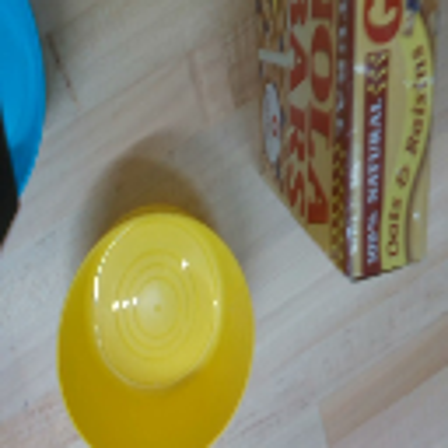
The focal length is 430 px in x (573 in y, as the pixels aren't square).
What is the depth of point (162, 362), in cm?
30.1
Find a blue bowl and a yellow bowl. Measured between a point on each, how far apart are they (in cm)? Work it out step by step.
Blue bowl: at (22, 78), depth ≈ 24.8 cm
Yellow bowl: at (155, 344), depth ≈ 29.9 cm
Gap in the image plane ≈ 14.1 cm
Depth gap = 29.9 − 24.8 = 5.1 cm
Distance = √(gap in the image plane² + depth gap²) = √(14.1² + 5.1²) = 15.0 cm
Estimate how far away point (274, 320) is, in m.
0.318
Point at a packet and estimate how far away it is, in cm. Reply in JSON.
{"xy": [348, 85], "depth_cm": 17.0}
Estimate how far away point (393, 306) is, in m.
0.336
